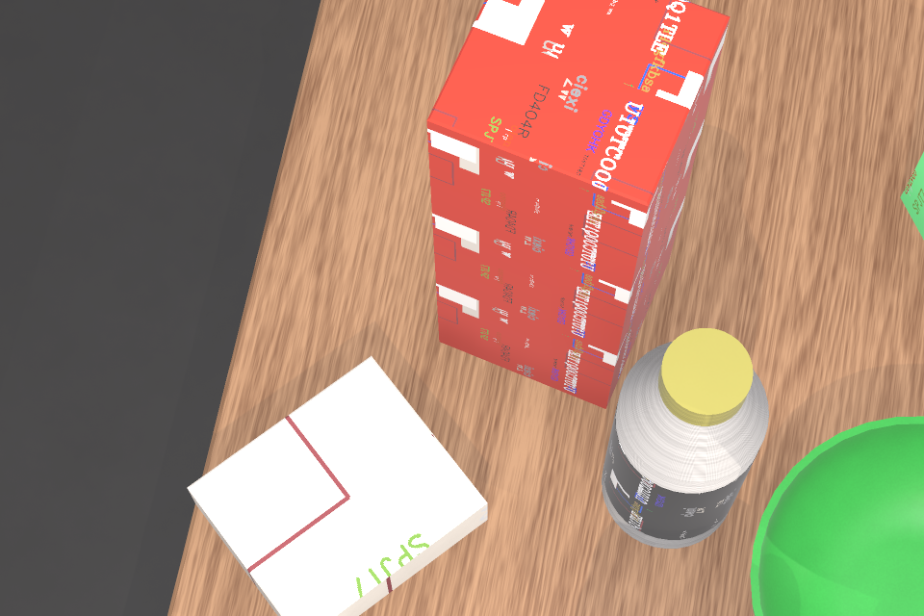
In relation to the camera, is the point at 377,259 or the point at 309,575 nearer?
the point at 309,575

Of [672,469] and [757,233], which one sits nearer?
[672,469]

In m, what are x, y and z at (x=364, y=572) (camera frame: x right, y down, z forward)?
(-0.037, 0.099, 0.729)

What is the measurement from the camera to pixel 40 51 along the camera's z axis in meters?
1.546

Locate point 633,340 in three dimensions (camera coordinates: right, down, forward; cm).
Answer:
(6.9, 1.3, 77.9)

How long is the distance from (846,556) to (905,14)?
0.243 metres

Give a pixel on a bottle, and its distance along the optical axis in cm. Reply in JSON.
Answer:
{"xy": [683, 439], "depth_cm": 65.3}

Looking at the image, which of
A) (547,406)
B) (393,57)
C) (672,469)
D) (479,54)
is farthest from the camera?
(393,57)

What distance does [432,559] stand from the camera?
75.6 centimetres

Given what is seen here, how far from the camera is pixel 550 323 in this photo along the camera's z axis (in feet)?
2.348

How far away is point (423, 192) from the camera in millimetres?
813

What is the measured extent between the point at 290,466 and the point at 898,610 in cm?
24.0

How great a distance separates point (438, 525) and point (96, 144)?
0.855 metres

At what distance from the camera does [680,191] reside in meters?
0.704

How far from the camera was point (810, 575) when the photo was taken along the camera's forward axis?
0.749 metres

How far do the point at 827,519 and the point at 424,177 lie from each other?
217 mm

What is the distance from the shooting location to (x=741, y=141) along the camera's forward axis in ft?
2.691

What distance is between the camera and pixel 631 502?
28.39 inches
